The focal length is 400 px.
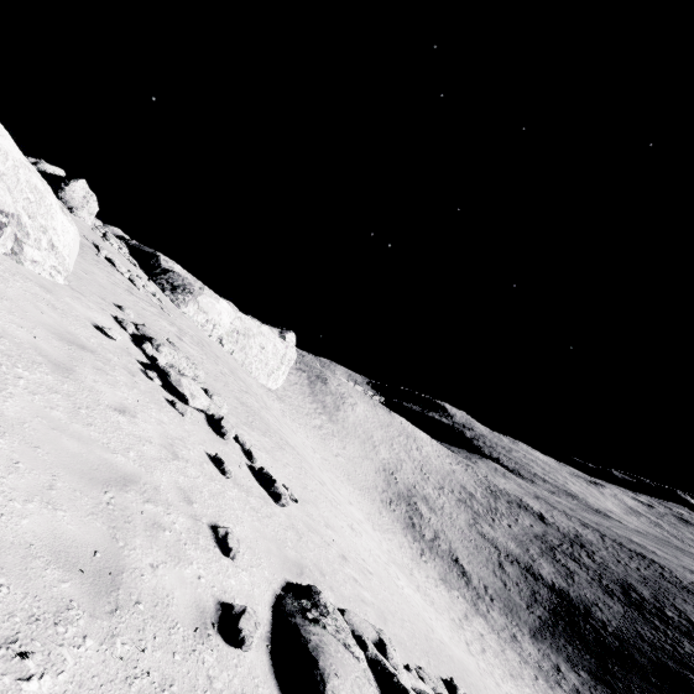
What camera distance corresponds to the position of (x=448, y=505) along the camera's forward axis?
59.3 meters

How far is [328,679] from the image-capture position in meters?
4.54

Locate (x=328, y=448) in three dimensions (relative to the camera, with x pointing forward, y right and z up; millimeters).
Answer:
(49606, -2273, -12566)

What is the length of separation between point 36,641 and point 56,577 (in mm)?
609

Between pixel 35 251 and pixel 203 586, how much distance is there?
953 cm

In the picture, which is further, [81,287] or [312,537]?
[81,287]

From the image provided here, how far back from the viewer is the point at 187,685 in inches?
132

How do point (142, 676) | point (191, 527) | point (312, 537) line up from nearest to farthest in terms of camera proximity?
point (142, 676)
point (191, 527)
point (312, 537)

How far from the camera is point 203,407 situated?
1115 centimetres

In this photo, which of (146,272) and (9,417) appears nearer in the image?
(9,417)

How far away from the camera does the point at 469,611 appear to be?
35.7 metres

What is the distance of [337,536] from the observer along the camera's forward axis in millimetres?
14188

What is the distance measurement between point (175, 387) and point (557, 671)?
41673mm

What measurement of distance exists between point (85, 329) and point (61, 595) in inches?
296

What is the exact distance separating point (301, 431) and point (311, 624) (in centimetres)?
4003

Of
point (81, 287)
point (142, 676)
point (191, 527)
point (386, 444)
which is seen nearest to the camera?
point (142, 676)

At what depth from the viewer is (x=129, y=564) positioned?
4.00 meters

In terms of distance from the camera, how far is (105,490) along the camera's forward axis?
4697mm

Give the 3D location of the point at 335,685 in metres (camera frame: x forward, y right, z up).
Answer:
(4.52, -0.12, -3.76)

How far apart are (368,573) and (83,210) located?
34999mm

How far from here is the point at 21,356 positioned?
571cm

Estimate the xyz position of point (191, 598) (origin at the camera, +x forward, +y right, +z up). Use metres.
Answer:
(4.37, -1.67, -2.69)

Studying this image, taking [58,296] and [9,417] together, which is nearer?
[9,417]
